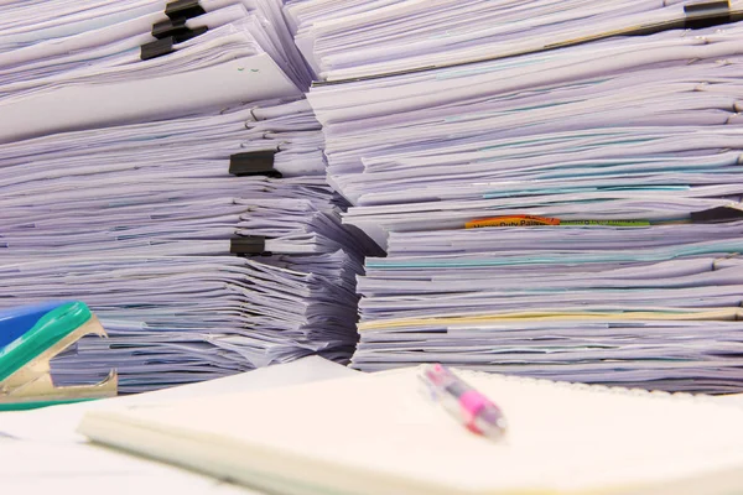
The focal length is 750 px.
- point-to-point distance point column 666, row 334–the pen at pixel column 464, row 401: 28 centimeters
- point-to-point distance point column 725, row 149–point column 625, row 77: 11 centimeters
- nearer item, the pen at pixel column 464, row 401 vs point column 666, row 334: the pen at pixel column 464, row 401
- point column 625, row 77 depth estimate: 69 centimeters
